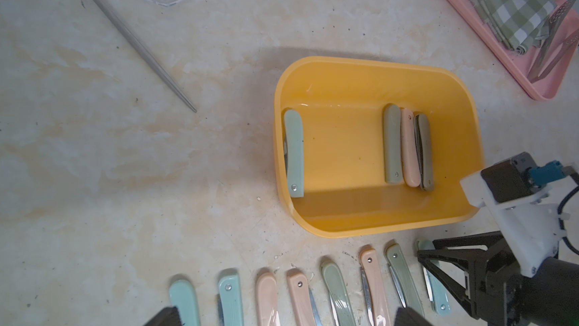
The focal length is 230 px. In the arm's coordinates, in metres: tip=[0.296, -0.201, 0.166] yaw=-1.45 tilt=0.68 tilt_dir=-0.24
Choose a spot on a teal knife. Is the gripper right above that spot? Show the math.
Teal knife: at (439, 296)
Spot straight below the gripper: (237, 253)
Gap right in the picture ≈ 0.254 m
Gap up in the picture ≈ -0.057 m
Picture right, in the arm's axes = (cos(yaw), sin(yaw)) = (cos(-1.45), sin(-1.45)) = (0.121, -0.993)
Picture up, in the arm's axes = (-sin(yaw), cos(yaw)) = (0.993, 0.121)
Move = gap right × picture right + gap up × picture up = 0.254 × (0.121, -0.993) + (-0.057) × (0.993, 0.121) = (-0.026, -0.259) m
Goal = tip + move = (0.296, -0.201) + (-0.026, -0.259) = (0.270, -0.460) m
Length of the move = √((-0.026)² + (-0.259)²) = 0.260 m
Lined up (within 0.02 m)? 0.260 ≥ 0.02, so no
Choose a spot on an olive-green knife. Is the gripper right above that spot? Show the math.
Olive-green knife: at (391, 143)
Spot straight below the gripper: (237, 253)
Gap right in the picture ≈ 0.189 m
Gap up in the picture ≈ 0.124 m
Picture right, in the arm's axes = (cos(yaw), sin(yaw)) = (cos(-1.45), sin(-1.45)) = (0.121, -0.993)
Picture up, in the arm's axes = (-sin(yaw), cos(yaw)) = (0.993, 0.121)
Move = gap right × picture right + gap up × picture up = 0.189 × (0.121, -0.993) + 0.124 × (0.993, 0.121) = (0.146, -0.173) m
Goal = tip + move = (0.296, -0.201) + (0.146, -0.173) = (0.442, -0.374) m
Length of the move = √(0.146² + (-0.173)²) = 0.226 m
Lined up (within 0.02 m)? 0.226 ≥ 0.02, so no
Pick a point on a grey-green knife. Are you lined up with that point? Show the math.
Grey-green knife: at (425, 154)
Spot straight below the gripper: (237, 253)
Gap right in the picture ≈ 0.237 m
Gap up in the picture ≈ 0.113 m
Picture right, in the arm's axes = (cos(yaw), sin(yaw)) = (cos(-1.45), sin(-1.45)) = (0.121, -0.993)
Picture up, in the arm's axes = (-sin(yaw), cos(yaw)) = (0.993, 0.121)
Move = gap right × picture right + gap up × picture up = 0.237 × (0.121, -0.993) + 0.113 × (0.993, 0.121) = (0.141, -0.222) m
Goal = tip + move = (0.296, -0.201) + (0.141, -0.222) = (0.437, -0.423) m
Length of the move = √(0.141² + (-0.222)²) = 0.263 m
Lined up (within 0.02 m)? 0.263 ≥ 0.02, so no
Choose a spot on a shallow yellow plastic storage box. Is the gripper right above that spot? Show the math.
Shallow yellow plastic storage box: at (368, 65)
Spot straight below the gripper: (237, 253)
Gap right in the picture ≈ 0.120 m
Gap up in the picture ≈ 0.180 m
Picture right, in the arm's axes = (cos(yaw), sin(yaw)) = (cos(-1.45), sin(-1.45)) = (0.121, -0.993)
Picture up, in the arm's axes = (-sin(yaw), cos(yaw)) = (0.993, 0.121)
Move = gap right × picture right + gap up × picture up = 0.120 × (0.121, -0.993) + 0.180 × (0.993, 0.121) = (0.193, -0.097) m
Goal = tip + move = (0.296, -0.201) + (0.193, -0.097) = (0.489, -0.298) m
Length of the move = √(0.193² + (-0.097)²) = 0.216 m
Lined up (within 0.02 m)? 0.216 ≥ 0.02, so no
